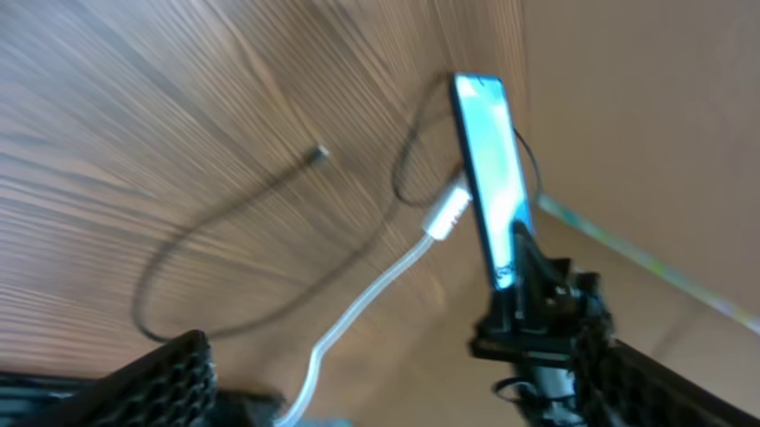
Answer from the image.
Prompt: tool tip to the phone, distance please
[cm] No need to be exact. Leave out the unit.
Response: 23

